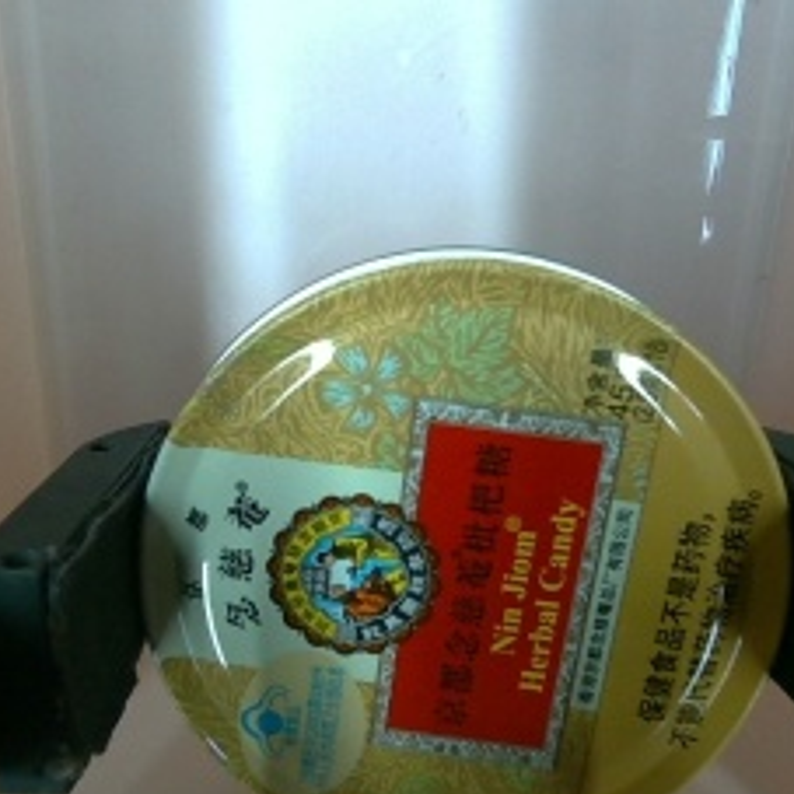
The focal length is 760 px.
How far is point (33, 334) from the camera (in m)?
0.148
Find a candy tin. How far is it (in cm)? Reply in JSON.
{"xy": [466, 547], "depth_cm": 6.9}
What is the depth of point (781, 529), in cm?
6.9
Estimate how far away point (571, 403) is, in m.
0.067
